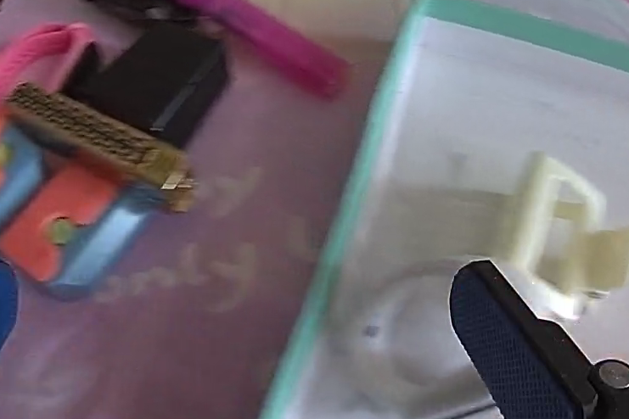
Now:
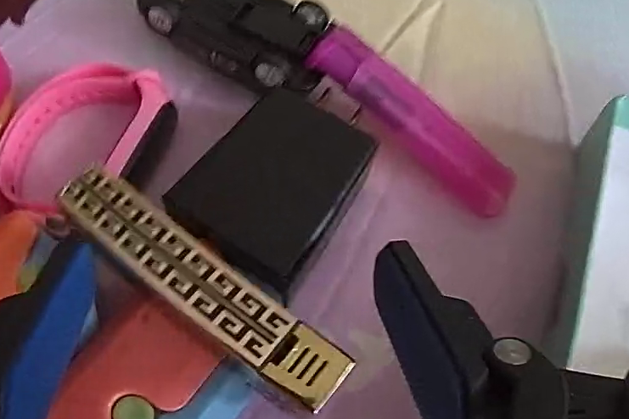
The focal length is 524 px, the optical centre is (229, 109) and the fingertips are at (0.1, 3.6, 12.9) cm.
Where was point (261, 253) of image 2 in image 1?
[139, 114]
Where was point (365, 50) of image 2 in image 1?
out of view
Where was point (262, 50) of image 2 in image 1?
[154, 0]
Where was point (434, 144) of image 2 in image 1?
[273, 47]
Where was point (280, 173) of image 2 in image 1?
[154, 68]
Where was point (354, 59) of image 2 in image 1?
out of view
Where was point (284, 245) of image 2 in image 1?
[152, 108]
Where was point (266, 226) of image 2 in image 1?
[141, 99]
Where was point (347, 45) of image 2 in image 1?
out of view
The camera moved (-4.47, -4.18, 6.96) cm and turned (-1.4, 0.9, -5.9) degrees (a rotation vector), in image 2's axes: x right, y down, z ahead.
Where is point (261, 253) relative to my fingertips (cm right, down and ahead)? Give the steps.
Match in image 1: (139, 114)
Lens distortion: small
Without the rotation = (139, 114) rotated by (1.4, -0.9, 5.9) degrees = (131, 91)
Parallax in y = 91 − 253 = -162 px
Pixels from centre = 91 − 109 = -18 px
Depth = (focal length × move down − pixels from centre × move ahead) / parallax = (524 × (-4.18) − (-18) × 6.96) / (-162) = (-2190.32 − (-125.28)) / (-162) = -2065.04 / (-162) = 12.7 cm
Right of the camera = (x − centre x) × depth / focal length = (261 − 229) × 12.7 / 524 = 0.8 cm
Down from the camera = (y − centre y) × depth / focal length = (253 − 109) × 12.7 / 524 = 3.5 cm
Offset = (right, down, depth) − fingertips = (0.8, 3.5, 12.7) − (0.1, 3.6, 12.9) = (0.7, -0.1, -0.2) cm
Would closing now pinch that exact spot? yes
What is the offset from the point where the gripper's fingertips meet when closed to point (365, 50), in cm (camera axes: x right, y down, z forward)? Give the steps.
Match in image 1: out of view, so can't triangulate
Estimated depth ≈ 16.1 cm
Right of the camera = (x − centre x) × depth / focal length = (365 − 229) × 16.1 / 524 = 4.2 cm
Down from the camera = (y − centre y) × depth / focal length = (50 − 109) × 16.1 / 524 = -1.8 cm
Offset = (right, down, depth) − fingertips = (4.2, -1.8, 16.1) − (0.1, 3.6, 12.9) = (4.1, -5.4, 3.2) cm
Would closing now pinch that exact spot? no
